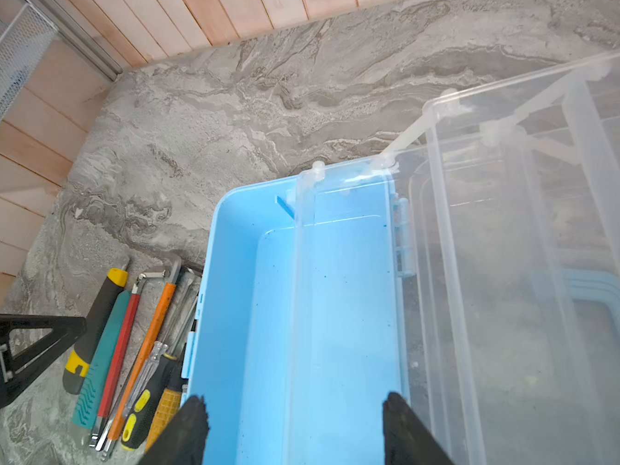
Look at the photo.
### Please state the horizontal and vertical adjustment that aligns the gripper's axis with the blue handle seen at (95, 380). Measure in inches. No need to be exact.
You'd move 9in left and 8in down.

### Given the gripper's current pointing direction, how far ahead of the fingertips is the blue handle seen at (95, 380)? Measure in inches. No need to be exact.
Close to 7in.

